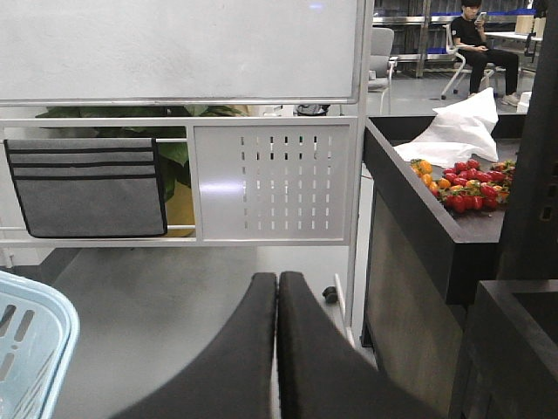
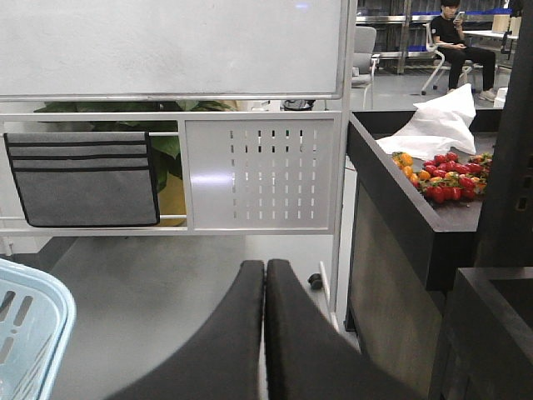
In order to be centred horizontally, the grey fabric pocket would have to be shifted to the right.
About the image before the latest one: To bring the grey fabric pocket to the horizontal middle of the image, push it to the right.
